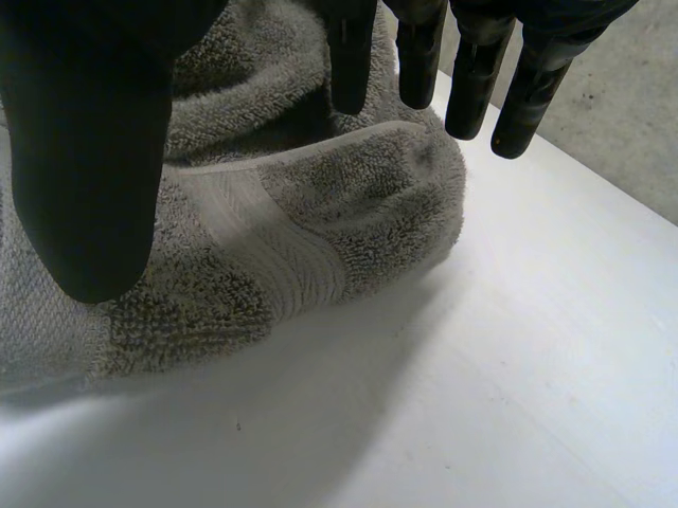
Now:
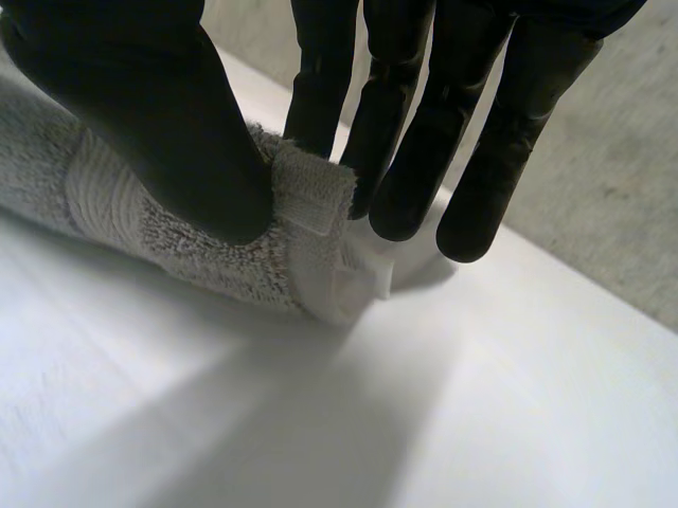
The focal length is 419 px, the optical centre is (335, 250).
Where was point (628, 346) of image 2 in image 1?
out of view
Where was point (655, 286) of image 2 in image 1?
out of view
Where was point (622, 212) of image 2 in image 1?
out of view
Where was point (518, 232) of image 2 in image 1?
[640, 199]
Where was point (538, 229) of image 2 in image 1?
[663, 197]
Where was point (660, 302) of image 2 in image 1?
out of view
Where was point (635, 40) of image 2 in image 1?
out of view
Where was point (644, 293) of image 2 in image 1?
out of view
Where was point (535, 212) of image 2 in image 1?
[663, 180]
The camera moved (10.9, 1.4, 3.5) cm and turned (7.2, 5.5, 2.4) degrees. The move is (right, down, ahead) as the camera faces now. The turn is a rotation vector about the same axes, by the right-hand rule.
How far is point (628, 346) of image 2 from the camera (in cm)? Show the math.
Same point in image 1: out of view, so can't triangulate
Depth ~ 39.4 cm
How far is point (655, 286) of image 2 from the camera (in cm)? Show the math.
Same point in image 1: out of view, so can't triangulate
Depth ~ 52.2 cm
